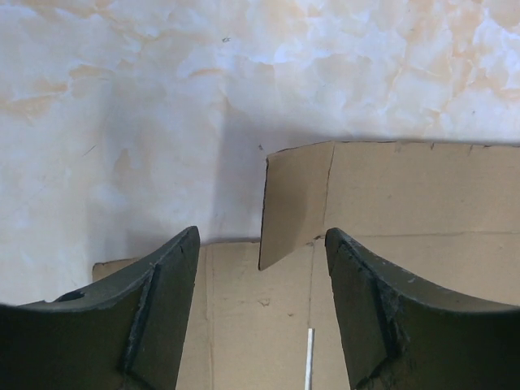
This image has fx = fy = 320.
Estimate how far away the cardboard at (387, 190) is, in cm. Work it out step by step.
Actual span ~ 6.0 cm
Endpoints: (381, 143), (393, 236)
Apparent span = sqrt((393 - 381)**2 + (236 - 143)**2) = 94 px
Distance from the camera = focal length * actual span / apparent span = 320 * 6.0 / 94 = 20.4 cm
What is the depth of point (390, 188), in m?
0.196
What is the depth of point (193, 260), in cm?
14.1
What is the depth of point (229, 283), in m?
0.190
